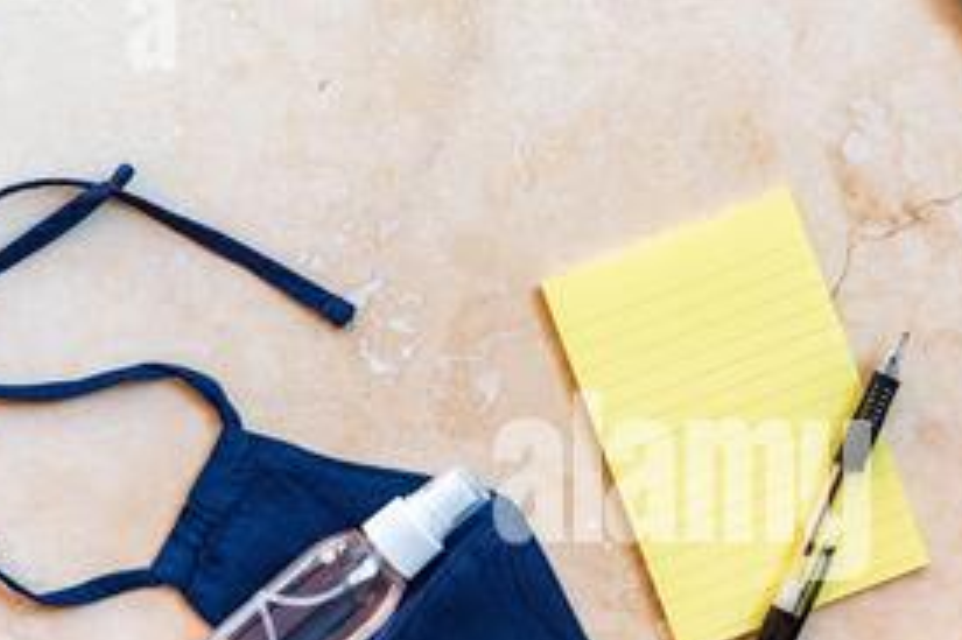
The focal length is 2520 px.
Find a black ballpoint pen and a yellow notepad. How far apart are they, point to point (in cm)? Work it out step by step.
Black ballpoint pen: pixel (823, 522), depth ~ 96.4 cm
Yellow notepad: pixel (729, 414), depth ~ 96.9 cm
Offset across the image ~ 5.5 cm
Depth offset = 96.9 - 96.4 = 0.5 cm
Total distance = sqrt(offset across the image**2 + depth offset**2) = sqrt(5.5**2 + 0.5**2) = 5.5 cm
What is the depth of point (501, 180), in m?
0.965
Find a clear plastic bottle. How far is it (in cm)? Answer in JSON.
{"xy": [299, 627], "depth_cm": 96.7}
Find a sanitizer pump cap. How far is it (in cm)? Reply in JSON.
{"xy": [425, 522], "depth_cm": 94.0}
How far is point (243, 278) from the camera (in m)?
0.965
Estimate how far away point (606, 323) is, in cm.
96.4
